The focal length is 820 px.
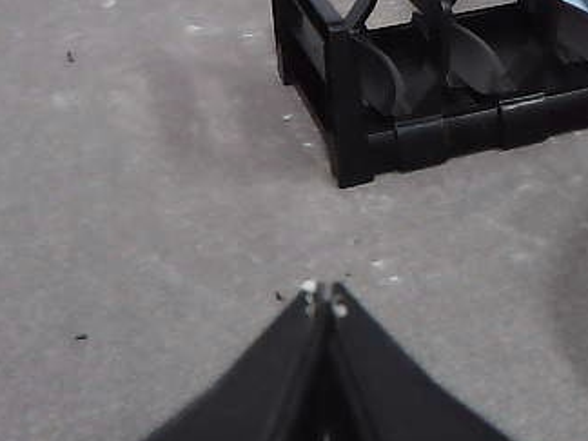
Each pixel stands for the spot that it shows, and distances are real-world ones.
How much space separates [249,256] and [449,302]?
82 mm

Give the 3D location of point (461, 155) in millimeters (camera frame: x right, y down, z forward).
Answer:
(78, -30, 380)

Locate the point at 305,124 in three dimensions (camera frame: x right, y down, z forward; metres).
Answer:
(0.006, -0.049, 0.415)

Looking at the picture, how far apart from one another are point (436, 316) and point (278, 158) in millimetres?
126

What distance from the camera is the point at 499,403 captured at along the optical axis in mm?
268

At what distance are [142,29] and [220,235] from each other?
231 mm

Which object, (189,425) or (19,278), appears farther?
(19,278)

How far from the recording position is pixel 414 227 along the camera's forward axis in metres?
0.341

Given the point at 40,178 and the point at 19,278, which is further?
the point at 40,178

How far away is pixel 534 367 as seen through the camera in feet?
0.911

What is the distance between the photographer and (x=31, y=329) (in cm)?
31.3

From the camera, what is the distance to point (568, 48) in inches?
16.62

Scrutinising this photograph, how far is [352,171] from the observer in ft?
1.199

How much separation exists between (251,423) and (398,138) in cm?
28.8

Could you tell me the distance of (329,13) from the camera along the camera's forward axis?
0.333 metres

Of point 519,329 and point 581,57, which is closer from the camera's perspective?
point 519,329

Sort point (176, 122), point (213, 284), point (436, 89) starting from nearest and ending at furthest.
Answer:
point (213, 284), point (436, 89), point (176, 122)

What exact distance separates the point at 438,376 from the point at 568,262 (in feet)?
0.256

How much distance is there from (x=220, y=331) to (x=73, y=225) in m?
0.098

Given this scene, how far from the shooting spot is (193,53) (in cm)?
49.4

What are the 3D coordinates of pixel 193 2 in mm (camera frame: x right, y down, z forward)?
(-70, -150, 560)

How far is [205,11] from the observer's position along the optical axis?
546mm

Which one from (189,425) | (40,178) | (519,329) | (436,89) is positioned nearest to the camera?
(189,425)
